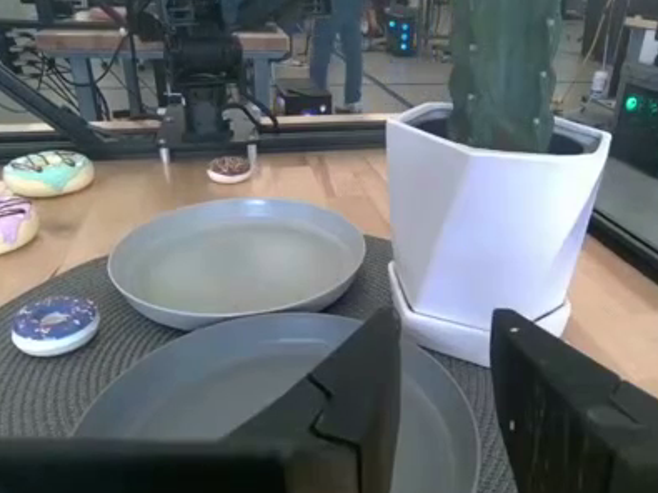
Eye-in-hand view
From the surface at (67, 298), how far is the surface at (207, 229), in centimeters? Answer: 15.7 centimeters
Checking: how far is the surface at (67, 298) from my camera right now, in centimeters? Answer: 38.0 centimeters
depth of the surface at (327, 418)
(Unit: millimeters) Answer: 63 millimeters
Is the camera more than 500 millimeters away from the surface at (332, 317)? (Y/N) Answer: N
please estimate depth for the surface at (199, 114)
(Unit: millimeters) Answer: 702 millimeters
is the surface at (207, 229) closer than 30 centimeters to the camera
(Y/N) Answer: N
